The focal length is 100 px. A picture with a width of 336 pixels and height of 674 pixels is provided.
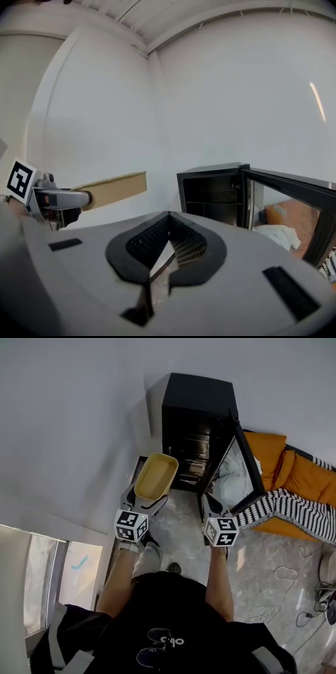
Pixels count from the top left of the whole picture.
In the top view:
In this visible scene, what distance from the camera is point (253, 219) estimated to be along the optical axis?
1.149 ft

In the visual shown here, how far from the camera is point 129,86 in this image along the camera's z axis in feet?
2.515

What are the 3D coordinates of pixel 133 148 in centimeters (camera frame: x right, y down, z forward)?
(-28.1, -15.7, 77.7)

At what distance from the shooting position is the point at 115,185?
7.11 inches

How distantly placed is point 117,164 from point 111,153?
9.2cm

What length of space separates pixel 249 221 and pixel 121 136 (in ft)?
3.143

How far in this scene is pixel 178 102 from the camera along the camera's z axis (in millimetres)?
875

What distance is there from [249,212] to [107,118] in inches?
40.19

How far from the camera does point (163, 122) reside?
977mm

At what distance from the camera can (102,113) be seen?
585 mm

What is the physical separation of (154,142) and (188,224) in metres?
0.946

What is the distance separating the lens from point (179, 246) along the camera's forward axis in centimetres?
8.5

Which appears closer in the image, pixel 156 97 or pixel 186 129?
pixel 186 129

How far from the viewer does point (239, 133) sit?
2.073ft

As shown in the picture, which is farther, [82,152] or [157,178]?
[157,178]

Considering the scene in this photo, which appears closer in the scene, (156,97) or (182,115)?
(182,115)

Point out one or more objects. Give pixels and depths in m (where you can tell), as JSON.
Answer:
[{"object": "white cloth", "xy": [279, 235]}, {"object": "fridge door", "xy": [303, 197]}, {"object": "small black fridge", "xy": [214, 193], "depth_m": 0.718}]

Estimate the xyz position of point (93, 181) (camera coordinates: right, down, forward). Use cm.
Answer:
(-45.9, 8.1, 53.0)
